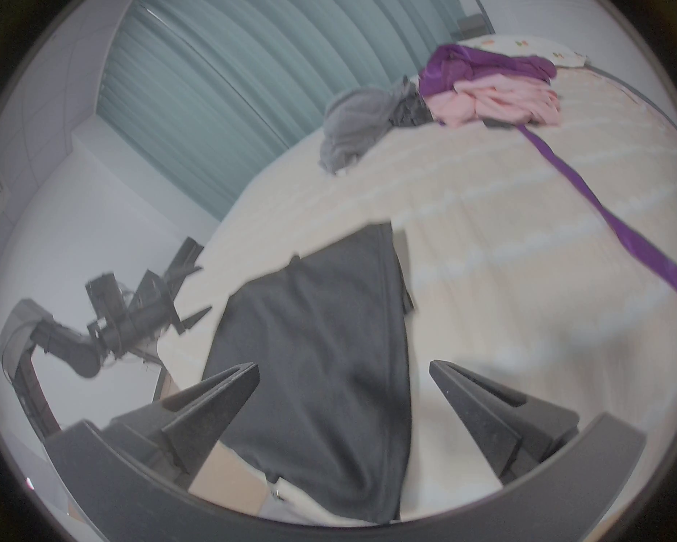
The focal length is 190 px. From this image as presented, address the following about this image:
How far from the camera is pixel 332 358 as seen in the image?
14.5 cm

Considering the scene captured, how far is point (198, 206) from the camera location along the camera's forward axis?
6.999 feet

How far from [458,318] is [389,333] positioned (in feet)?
0.168

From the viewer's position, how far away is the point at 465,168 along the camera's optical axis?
0.182 meters

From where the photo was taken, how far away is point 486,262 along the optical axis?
0.403ft

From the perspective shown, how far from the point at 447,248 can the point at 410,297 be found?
0.055 m

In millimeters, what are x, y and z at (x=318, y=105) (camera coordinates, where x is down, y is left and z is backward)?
(-1253, 153, -1137)

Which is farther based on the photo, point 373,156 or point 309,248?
point 373,156

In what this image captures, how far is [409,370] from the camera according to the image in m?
0.118

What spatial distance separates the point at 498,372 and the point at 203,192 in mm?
2772

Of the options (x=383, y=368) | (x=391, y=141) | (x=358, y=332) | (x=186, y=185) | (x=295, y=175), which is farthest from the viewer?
(x=186, y=185)

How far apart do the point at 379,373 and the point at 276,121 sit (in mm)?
1818

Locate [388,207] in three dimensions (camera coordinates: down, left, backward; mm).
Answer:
(-78, -62, -223)

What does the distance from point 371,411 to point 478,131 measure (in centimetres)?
37.1

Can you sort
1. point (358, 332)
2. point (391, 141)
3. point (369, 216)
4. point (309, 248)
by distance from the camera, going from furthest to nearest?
point (391, 141)
point (309, 248)
point (369, 216)
point (358, 332)

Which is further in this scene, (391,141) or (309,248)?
(391,141)

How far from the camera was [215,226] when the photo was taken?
2.335 meters

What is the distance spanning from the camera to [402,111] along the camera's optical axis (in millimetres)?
323

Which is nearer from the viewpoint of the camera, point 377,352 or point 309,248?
point 377,352

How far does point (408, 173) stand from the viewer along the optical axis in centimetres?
23.9

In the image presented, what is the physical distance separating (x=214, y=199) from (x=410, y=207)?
259.6cm

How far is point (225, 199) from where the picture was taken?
2.022m

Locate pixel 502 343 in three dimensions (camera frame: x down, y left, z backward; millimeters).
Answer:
(46, -104, -91)
